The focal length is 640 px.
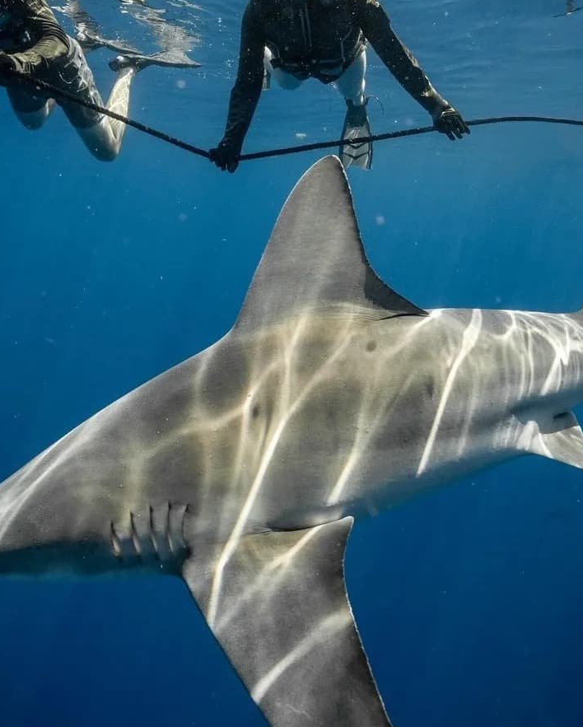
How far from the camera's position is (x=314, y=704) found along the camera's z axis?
2523 mm

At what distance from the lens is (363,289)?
12.7 feet

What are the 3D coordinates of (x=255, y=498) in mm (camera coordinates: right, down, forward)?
(-190, 693, 3410)

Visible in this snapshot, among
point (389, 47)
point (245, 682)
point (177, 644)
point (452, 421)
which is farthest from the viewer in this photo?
point (177, 644)

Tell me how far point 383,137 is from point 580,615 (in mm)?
24873

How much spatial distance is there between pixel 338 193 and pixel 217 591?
2.26 meters

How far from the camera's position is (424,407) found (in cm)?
385

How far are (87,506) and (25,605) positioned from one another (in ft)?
82.1

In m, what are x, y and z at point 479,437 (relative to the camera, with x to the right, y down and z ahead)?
(1.20, 0.46, 4.17)

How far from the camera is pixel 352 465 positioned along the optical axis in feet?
11.8

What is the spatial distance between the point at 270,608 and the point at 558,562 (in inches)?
1123

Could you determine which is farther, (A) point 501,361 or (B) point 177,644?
(B) point 177,644

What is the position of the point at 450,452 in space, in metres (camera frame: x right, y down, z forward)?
(0.97, 0.53, 4.00)

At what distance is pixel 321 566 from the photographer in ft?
10.1

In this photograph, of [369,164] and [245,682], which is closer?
[245,682]

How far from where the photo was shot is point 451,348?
4068 mm

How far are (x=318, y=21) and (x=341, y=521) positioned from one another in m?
6.90

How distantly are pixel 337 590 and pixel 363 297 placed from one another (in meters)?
1.72

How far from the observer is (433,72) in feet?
70.0

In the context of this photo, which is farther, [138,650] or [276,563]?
[138,650]

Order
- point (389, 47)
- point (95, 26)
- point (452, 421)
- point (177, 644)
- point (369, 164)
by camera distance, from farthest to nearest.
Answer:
1. point (177, 644)
2. point (95, 26)
3. point (369, 164)
4. point (389, 47)
5. point (452, 421)

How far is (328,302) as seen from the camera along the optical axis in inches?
152

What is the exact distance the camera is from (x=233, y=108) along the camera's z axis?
7.15 meters
